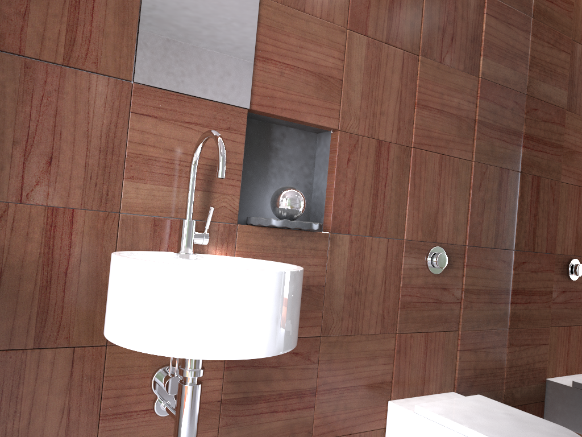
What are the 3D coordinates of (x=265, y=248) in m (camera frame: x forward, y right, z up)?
(1.43, -0.07, -0.09)

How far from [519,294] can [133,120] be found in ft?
5.25

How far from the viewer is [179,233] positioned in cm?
124

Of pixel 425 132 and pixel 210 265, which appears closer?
pixel 210 265

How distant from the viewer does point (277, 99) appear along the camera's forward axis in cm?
144

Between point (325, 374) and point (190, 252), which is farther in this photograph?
point (325, 374)

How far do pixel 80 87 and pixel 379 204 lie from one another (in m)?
0.96

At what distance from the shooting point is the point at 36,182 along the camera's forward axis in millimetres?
1112

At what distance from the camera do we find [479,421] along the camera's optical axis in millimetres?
1495

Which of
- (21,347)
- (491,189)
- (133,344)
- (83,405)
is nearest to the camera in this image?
(133,344)

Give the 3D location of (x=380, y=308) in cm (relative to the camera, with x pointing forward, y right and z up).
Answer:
(167, 30, -30)

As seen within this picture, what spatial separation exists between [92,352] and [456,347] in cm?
129

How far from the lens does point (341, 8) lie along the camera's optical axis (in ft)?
5.10

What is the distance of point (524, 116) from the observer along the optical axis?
6.73 feet

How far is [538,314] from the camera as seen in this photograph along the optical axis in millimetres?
1930

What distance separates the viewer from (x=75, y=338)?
45.8 inches

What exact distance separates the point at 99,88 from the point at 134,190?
0.25 meters

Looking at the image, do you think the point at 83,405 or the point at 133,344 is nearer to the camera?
the point at 133,344

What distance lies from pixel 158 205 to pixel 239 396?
575mm

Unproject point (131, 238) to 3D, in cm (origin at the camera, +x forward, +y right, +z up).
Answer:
(123, -39, -5)

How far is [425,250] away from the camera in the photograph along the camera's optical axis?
1.77 meters

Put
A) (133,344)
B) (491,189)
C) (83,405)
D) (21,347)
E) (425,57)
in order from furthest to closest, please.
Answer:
(491,189)
(425,57)
(83,405)
(21,347)
(133,344)

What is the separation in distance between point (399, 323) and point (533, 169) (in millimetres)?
861
